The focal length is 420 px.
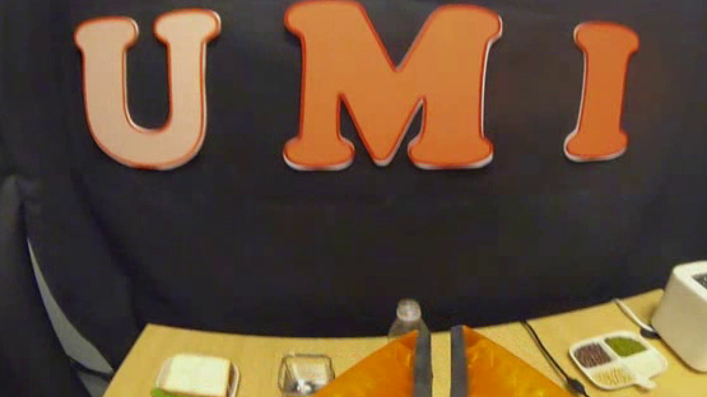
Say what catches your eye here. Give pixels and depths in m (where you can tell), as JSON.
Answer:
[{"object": "black cable", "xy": [552, 362]}, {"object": "sandwich plate", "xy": [195, 381], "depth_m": 0.521}, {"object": "glass container", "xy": [306, 374]}, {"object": "small bottle", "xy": [407, 317], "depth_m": 0.513}]

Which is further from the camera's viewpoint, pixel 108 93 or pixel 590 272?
pixel 590 272

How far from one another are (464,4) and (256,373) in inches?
29.28

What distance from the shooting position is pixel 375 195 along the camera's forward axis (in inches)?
26.17

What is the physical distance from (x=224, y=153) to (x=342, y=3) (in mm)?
318

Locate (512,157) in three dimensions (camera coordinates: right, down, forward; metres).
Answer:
(0.272, -0.076, 0.657)

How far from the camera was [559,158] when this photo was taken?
669 millimetres

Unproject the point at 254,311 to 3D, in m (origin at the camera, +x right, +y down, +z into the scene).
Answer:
(-0.207, 0.263, 0.789)

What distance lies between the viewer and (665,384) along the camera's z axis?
465 mm

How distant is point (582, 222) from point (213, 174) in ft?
2.310

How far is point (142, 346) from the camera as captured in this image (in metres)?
0.625

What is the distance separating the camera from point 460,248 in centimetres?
72.1

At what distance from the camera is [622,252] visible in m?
0.780

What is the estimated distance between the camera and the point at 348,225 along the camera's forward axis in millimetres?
690

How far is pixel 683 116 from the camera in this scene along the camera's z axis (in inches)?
26.17

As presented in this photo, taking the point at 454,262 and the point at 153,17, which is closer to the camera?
the point at 153,17

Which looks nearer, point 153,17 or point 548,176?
point 153,17

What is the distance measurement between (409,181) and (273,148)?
0.226 metres
